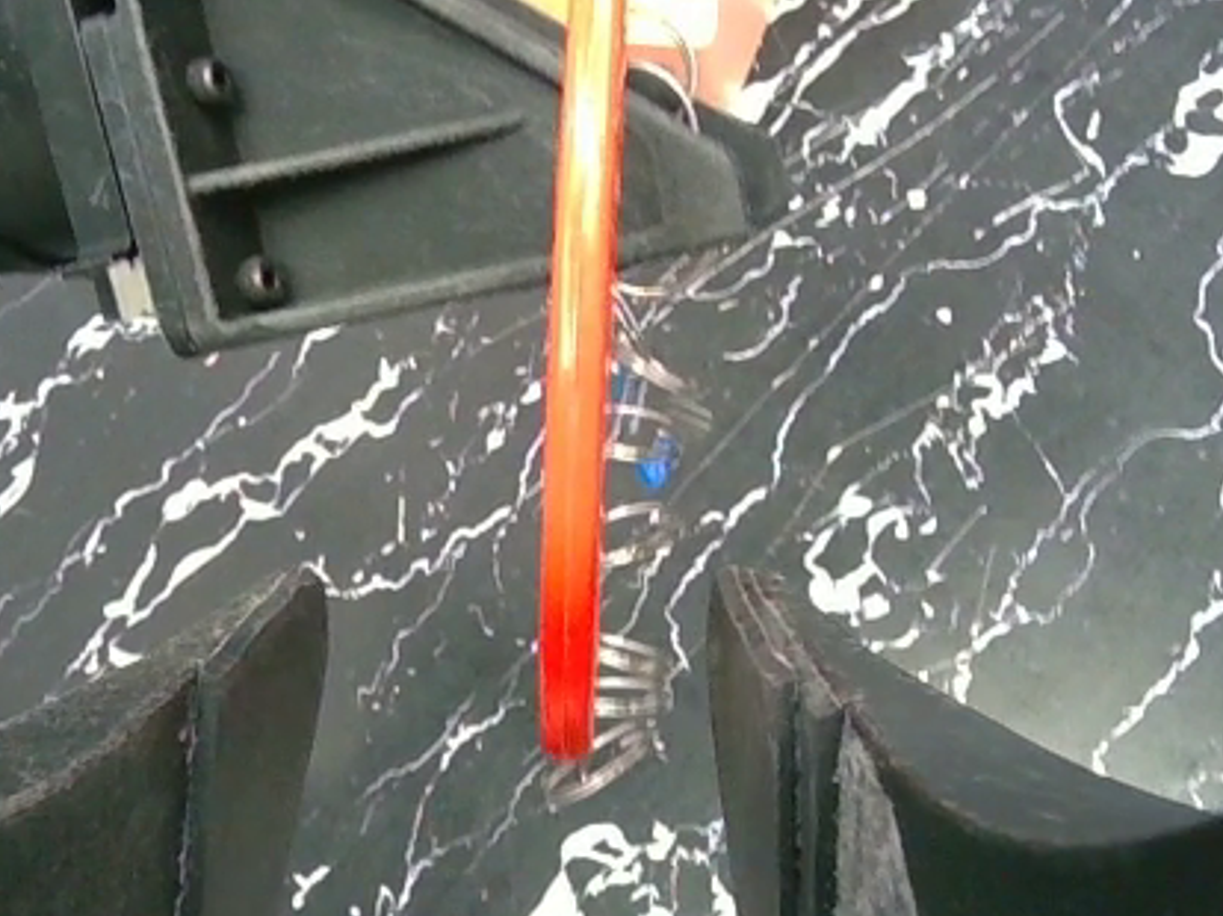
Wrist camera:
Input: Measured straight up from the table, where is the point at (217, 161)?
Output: about 9.5 inches
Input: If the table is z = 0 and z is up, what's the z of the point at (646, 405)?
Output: about 0.0 inches
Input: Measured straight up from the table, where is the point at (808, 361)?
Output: about 0.0 inches
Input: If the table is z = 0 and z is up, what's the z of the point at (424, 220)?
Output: about 9.0 inches
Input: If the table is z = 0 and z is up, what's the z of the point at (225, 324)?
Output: about 9.2 inches
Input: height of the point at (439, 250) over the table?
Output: about 8.8 inches
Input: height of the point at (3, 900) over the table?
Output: about 11.7 inches
